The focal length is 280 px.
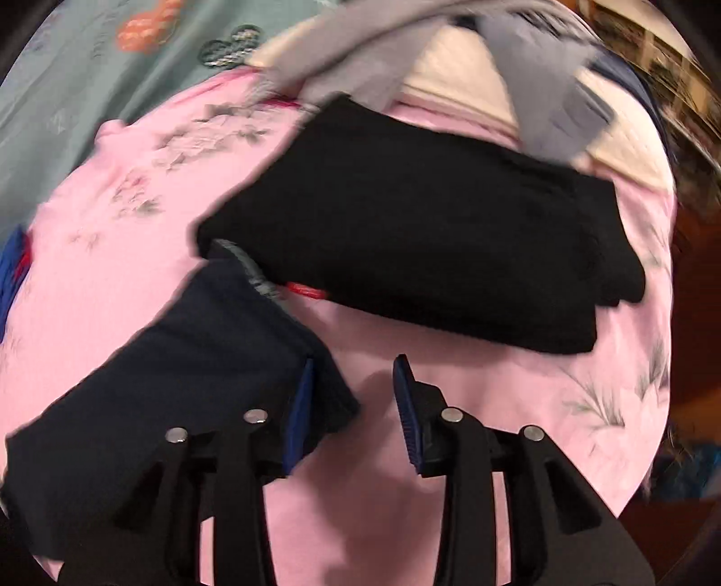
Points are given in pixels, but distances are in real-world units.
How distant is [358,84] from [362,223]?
25.7 cm

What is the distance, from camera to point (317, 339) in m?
0.133

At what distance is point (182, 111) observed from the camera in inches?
12.89

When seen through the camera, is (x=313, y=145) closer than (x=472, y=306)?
No

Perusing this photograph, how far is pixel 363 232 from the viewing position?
0.146m

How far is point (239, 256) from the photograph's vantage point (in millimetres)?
147

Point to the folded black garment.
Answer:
(419, 225)

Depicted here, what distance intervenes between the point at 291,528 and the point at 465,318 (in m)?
0.134

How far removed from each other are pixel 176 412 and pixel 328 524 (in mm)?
94

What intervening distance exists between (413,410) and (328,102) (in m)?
0.315

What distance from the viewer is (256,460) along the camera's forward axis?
6.0 centimetres

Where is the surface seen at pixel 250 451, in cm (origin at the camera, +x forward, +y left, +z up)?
(6.1, 2.8, -4.1)

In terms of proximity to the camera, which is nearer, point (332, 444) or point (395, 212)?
point (332, 444)

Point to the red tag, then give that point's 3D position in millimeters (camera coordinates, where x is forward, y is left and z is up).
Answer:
(307,290), at (151, 28, 2)

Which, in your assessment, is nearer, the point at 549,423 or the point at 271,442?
the point at 271,442

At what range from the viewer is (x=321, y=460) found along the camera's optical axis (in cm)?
11.4

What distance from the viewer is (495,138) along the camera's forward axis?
0.845ft

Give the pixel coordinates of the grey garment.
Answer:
(518, 54)

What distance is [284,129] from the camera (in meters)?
0.281

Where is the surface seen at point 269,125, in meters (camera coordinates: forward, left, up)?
(0.289, 0.110, 0.211)

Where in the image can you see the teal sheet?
[81,67]
